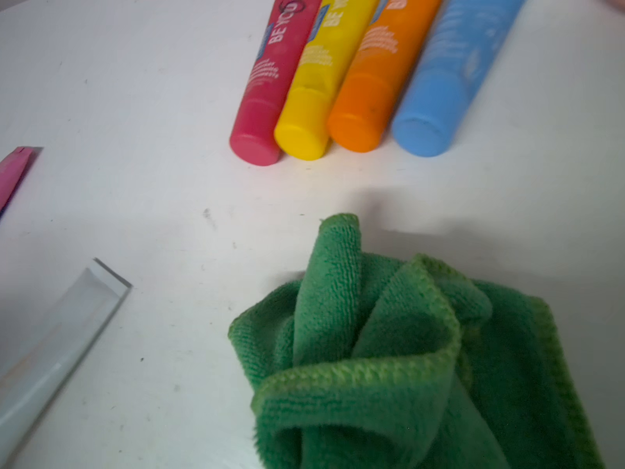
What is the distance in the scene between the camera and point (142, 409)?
5.71 inches

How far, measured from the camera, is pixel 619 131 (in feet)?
0.317

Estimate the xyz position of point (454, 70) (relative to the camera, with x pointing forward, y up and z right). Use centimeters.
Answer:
(10.6, 6.3, 5.8)

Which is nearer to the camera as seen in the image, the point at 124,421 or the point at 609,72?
the point at 609,72

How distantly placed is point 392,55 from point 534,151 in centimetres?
7.2

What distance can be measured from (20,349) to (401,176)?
27.0 cm

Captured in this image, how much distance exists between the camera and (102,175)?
0.189 m

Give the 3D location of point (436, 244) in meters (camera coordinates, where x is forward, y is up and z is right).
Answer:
(0.110, -0.004, 0.052)

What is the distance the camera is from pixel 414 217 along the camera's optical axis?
0.114 metres

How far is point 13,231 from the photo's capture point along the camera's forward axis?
21.1cm

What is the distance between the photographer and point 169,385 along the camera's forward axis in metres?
0.141

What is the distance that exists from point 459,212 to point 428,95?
4.6 cm

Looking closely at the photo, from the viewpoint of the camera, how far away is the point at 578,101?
10.3 cm

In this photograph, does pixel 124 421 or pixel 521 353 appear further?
pixel 124 421

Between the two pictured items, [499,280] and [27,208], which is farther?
[27,208]

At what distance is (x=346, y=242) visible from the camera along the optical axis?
82mm

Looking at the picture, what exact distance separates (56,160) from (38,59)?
0.154m

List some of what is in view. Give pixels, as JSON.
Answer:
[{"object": "green cloth", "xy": [389, 345]}]
